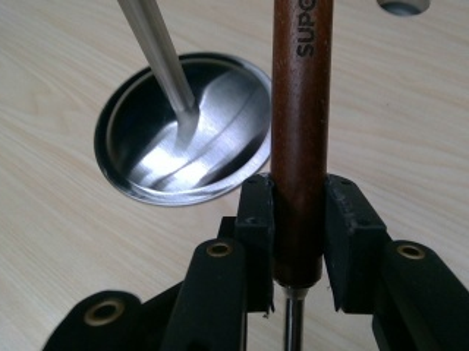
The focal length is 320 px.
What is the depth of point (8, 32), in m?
0.321
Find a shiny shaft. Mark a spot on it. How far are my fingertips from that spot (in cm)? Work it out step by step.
Where the fingertips would meet: at (289, 199), depth ~ 11.2 cm
Shiny shaft: at (160, 60), depth ~ 19.0 cm
Forward = object depth - fingertip depth = 19.0 - 11.2 = 7.8 cm
Right of the fingertips ~ -7.1 cm
Down from the fingertips ~ -7.8 cm
Distance = sqrt(forward**2 + right**2 + down**2) = sqrt(7.8**2 + (-7.1)**2 + (-7.8)**2) = 13.1 cm
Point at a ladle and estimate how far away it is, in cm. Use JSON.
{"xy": [182, 133], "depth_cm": 23.9}
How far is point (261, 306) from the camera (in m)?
0.078
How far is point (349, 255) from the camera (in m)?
0.073
